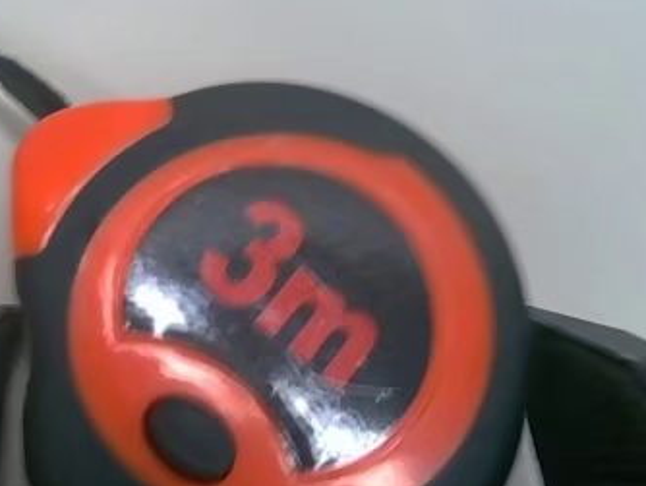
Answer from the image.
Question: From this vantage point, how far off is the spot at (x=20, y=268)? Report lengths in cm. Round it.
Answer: approx. 8 cm

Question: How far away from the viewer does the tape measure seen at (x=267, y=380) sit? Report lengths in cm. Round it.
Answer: approx. 8 cm

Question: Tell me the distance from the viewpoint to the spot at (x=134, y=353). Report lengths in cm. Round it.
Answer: approx. 8 cm

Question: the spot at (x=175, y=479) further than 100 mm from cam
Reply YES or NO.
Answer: NO

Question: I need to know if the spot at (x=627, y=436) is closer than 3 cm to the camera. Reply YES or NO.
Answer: NO

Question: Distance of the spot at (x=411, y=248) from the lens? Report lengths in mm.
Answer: approx. 89 mm

